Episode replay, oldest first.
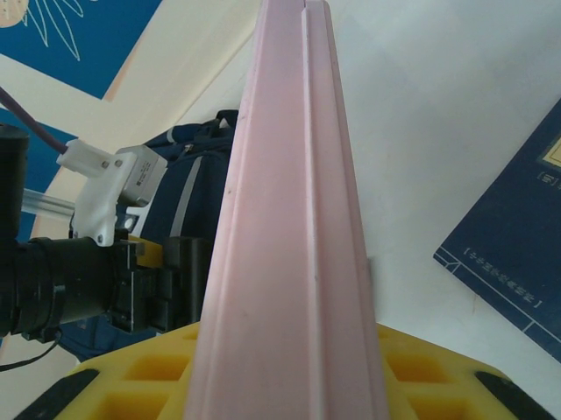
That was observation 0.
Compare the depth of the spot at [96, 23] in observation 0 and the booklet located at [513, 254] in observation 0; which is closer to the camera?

the booklet located at [513, 254] in observation 0

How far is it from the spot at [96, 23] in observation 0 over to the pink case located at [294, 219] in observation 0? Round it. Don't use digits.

sixty-three centimetres

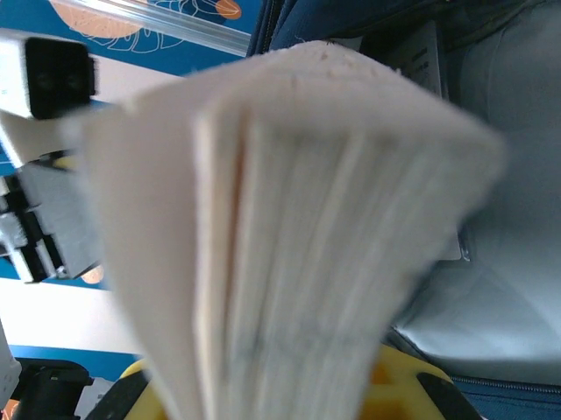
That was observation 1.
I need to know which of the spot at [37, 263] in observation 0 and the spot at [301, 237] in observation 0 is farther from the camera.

the spot at [37, 263] in observation 0

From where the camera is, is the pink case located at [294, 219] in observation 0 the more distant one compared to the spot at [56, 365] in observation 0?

no

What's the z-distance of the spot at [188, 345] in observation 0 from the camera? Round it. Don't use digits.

seven centimetres

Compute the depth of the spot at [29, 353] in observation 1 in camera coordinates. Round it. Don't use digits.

sixty-eight centimetres

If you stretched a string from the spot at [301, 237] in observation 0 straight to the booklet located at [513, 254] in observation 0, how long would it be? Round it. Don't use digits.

nineteen centimetres

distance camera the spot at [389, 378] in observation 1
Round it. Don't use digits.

six centimetres

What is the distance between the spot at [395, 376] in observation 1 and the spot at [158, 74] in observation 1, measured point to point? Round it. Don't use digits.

eighty-eight centimetres

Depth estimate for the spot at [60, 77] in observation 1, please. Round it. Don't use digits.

nineteen centimetres

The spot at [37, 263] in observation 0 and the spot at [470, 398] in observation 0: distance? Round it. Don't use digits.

twenty-three centimetres

